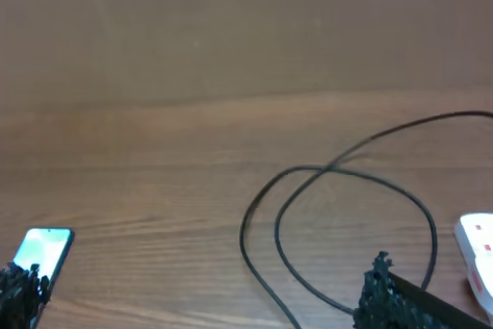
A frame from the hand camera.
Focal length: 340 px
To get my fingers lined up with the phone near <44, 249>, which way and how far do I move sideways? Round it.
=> Left by 0.22 m.
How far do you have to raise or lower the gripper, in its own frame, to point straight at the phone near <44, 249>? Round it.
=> Down by 0.23 m.
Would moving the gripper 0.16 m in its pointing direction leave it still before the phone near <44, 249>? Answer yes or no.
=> Yes.
